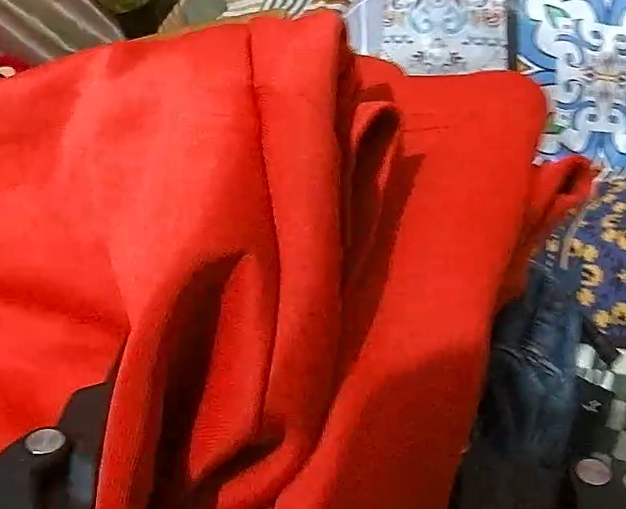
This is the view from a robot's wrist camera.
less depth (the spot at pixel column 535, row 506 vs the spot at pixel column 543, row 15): The spot at pixel column 535, row 506
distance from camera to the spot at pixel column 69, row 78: 0.130 m
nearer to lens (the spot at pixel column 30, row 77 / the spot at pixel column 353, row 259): The spot at pixel column 353, row 259
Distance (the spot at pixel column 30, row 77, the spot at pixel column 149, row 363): 0.120 m
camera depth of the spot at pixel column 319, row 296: 0.077 m
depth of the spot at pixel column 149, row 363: 0.071 m
